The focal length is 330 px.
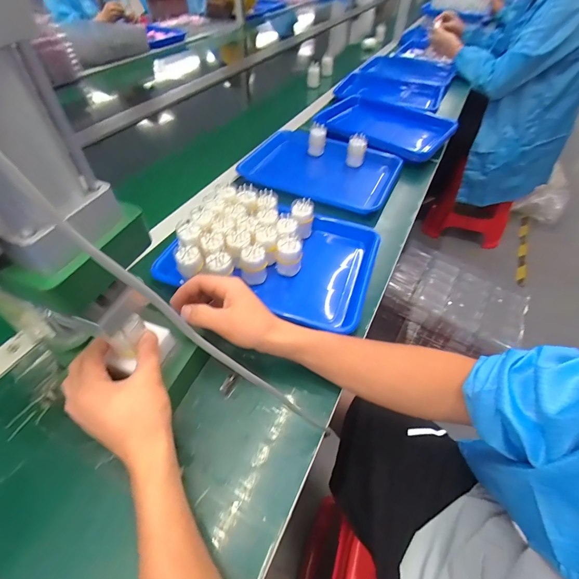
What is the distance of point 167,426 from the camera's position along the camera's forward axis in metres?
0.314

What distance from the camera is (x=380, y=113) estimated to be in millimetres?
1007

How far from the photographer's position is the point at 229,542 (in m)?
0.315

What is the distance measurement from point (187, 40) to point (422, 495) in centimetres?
216.1

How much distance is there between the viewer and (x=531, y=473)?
0.939 feet

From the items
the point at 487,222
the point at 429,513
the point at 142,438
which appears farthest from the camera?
the point at 487,222

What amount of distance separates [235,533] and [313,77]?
1332mm

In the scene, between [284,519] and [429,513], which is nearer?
[284,519]

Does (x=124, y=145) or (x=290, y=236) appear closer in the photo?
(x=290, y=236)

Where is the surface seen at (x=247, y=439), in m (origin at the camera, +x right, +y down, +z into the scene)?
(-0.048, 0.173, 0.376)

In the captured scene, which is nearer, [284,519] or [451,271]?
[284,519]

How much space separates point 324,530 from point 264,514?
652 millimetres

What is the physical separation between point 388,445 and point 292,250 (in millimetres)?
350

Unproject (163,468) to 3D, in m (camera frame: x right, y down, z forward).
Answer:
(-0.112, 0.160, 0.292)

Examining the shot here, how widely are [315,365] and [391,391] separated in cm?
9.6

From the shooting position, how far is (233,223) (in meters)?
0.538

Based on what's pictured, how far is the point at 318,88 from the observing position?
123.9cm

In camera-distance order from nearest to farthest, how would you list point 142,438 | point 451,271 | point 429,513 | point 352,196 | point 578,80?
1. point 142,438
2. point 429,513
3. point 352,196
4. point 451,271
5. point 578,80

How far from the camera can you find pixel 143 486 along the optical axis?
0.919 ft

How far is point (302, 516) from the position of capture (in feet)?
3.090

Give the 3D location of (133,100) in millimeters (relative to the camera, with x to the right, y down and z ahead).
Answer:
(-827, -1004, 1731)

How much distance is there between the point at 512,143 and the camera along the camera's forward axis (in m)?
1.366

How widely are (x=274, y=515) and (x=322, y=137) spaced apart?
29.81 inches
